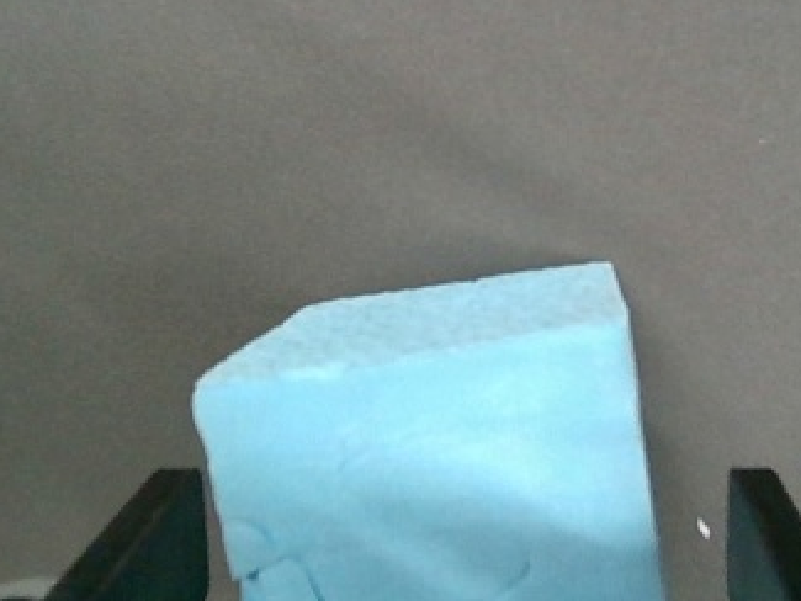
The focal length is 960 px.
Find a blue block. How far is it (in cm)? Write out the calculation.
Position in the image: (430, 451)
Endpoints: (229, 568), (649, 507)
Size in the image = √((649 - 229)² + (568 - 507)²) = 424 px
True size ≈ 5.4 cm
Depth = focal length × true size / size in the image = 960 × 5.4 / 424 = 12.2 cm
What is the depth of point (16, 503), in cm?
18.4
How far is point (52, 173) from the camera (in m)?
0.181
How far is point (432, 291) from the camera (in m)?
0.162
